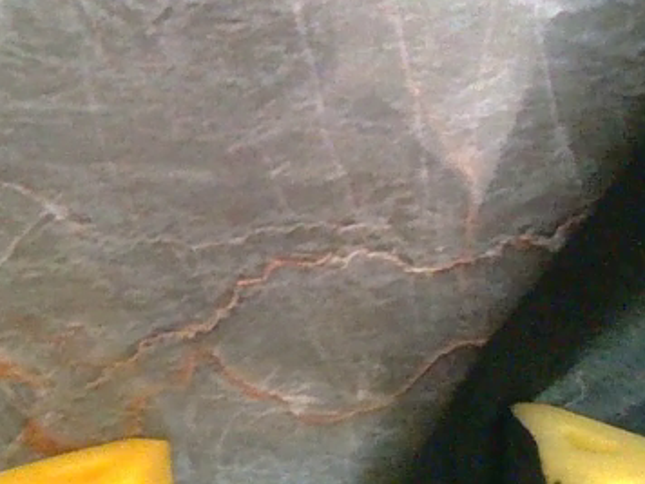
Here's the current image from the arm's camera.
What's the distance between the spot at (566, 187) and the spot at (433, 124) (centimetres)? 2.0 centimeters
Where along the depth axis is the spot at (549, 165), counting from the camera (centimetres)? 8.6 centimeters
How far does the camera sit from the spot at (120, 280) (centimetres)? 7.9 centimeters
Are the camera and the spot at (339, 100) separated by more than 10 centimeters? No
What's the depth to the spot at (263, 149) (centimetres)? 7.7 centimeters
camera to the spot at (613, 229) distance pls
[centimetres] 9.0 centimeters
